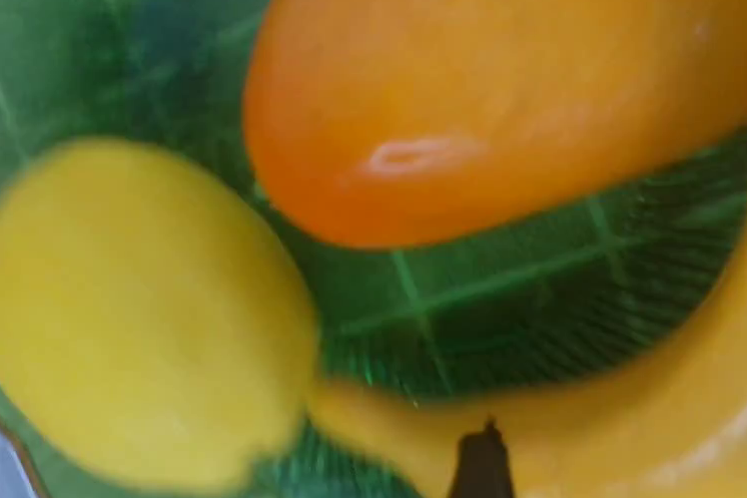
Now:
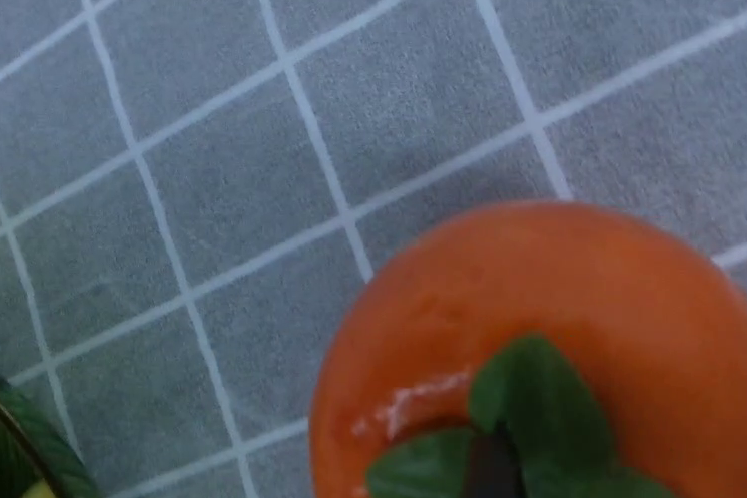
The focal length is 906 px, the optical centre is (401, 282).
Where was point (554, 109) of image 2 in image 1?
out of view
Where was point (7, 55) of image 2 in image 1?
out of view
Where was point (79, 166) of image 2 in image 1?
out of view
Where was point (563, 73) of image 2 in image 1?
out of view
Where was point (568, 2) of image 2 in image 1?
out of view
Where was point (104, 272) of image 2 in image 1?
out of view
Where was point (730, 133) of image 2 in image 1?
out of view
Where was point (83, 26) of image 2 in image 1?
out of view
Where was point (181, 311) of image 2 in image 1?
out of view
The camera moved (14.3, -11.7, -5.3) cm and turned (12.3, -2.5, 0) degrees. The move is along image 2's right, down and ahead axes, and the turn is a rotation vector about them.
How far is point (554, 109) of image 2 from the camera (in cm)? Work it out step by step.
Match in image 1: out of view, so can't triangulate
Depth by eye ≈ 19.4 cm
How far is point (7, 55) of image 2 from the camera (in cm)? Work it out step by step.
Match in image 1: out of view, so can't triangulate
Depth by eye ≈ 26.3 cm
